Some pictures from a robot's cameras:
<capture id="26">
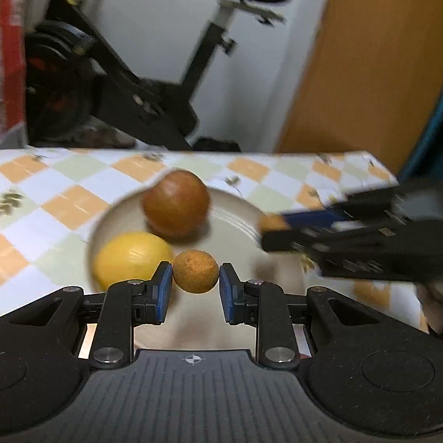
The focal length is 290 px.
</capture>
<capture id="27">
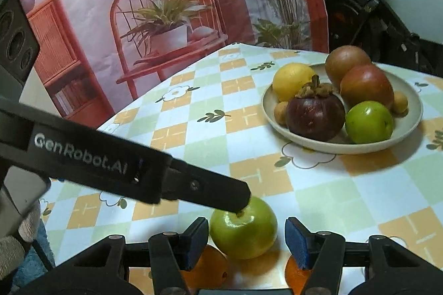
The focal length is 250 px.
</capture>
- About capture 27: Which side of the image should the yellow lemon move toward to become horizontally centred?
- Left
